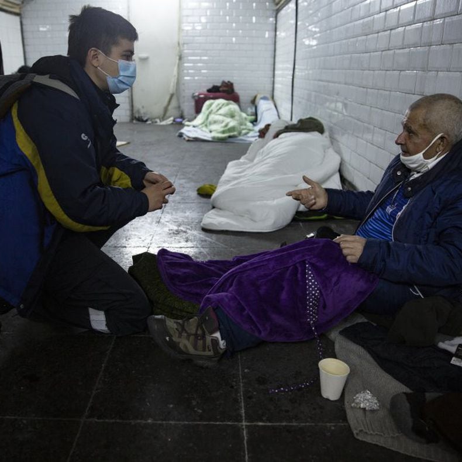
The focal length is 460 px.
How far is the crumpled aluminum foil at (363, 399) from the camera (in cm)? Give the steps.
Opposite edges: (351, 403), (379, 403)
Real size ≈ 10.3 cm
Size in the image = 379 − 351 = 28 px
Depth = focal length × real size / size in the image = 460 × 10.3 / 28 = 169.2 cm
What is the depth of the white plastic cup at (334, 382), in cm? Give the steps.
Opposite edges: (334, 358), (334, 401)
Real size ≈ 15.8 cm
Size in the image = 401 − 358 = 43 px
Depth = focal length × real size / size in the image = 460 × 15.8 / 43 = 169.0 cm
